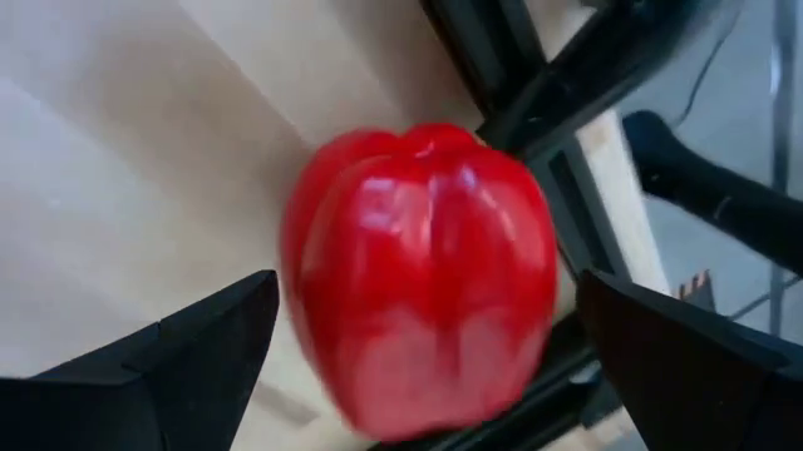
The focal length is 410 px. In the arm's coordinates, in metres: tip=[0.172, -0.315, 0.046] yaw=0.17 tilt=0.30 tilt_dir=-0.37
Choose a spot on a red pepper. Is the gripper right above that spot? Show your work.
Red pepper: at (420, 276)
Where the gripper would land: (439, 294)
Error right in the picture ~ -0.009 m
Error up in the picture ~ 0.016 m
Picture right, in the arm's axes = (cos(yaw), sin(yaw)) = (cos(0.17), sin(0.17)) = (0.986, 0.169)
Picture up, in the arm's axes = (-sin(yaw), cos(yaw)) = (-0.169, 0.986)
Move = error right * picture right + error up * picture up = -0.009 * (0.986, 0.169) + 0.016 * (-0.169, 0.986) = (-0.012, 0.014) m
New position = tip + move = (0.172, -0.315) + (-0.012, 0.014) = (0.160, -0.301) m
Distance to move = sqrt((-0.012)**2 + 0.014**2) = 0.018 m
Lined up (within 0.02 m)? 0.018 < 0.02, so yes
